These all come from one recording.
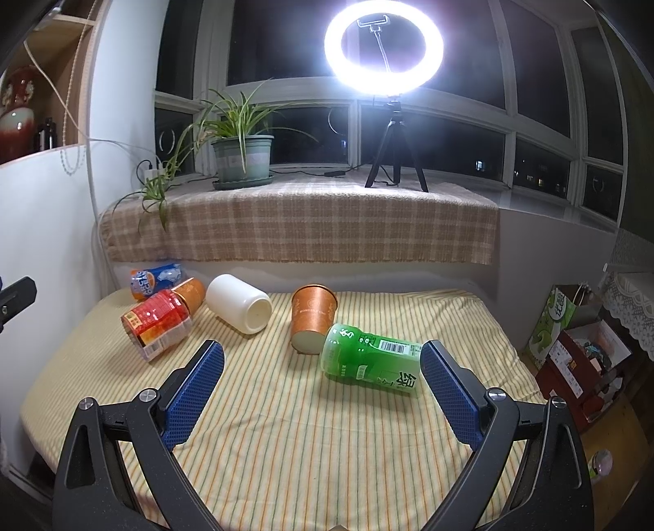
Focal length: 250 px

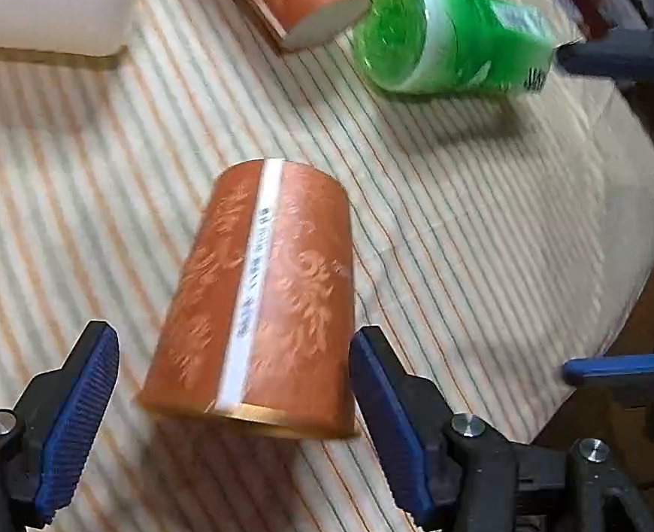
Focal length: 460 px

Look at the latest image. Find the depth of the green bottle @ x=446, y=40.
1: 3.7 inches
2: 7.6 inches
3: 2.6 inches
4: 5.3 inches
2
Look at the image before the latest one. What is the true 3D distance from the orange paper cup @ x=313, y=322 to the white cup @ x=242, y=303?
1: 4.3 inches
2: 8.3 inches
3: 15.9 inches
1
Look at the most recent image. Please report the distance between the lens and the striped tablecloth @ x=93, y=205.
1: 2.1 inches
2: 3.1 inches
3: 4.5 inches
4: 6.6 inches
4
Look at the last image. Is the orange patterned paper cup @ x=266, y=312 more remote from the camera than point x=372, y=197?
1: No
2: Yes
1
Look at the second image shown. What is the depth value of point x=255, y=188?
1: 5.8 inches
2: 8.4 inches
1
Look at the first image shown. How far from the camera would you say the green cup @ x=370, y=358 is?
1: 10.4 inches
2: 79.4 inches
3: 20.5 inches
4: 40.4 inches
1
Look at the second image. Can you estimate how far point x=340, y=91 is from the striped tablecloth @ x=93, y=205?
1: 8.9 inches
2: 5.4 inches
2
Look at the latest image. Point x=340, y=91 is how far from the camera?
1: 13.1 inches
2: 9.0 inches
2
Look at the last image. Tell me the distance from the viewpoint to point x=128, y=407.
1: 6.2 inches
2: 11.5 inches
1
